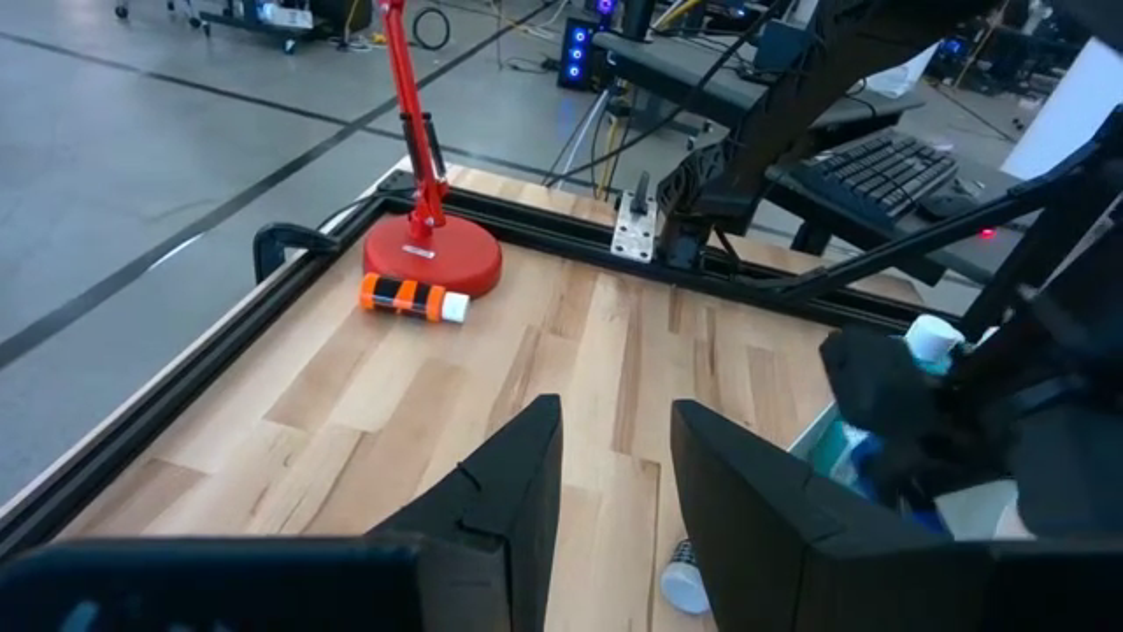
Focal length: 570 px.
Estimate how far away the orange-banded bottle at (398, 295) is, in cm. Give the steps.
True size ≈ 10.0 cm
Endpoints: (360, 288), (465, 309)
Apparent size = √((465 - 360)² + (309 - 288)²) = 107 px
Distance = focal length · true size / apparent size = 570 · 10.0 / 107 = 53.3 cm
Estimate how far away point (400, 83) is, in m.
0.568
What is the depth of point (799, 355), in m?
0.624
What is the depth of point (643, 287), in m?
0.670
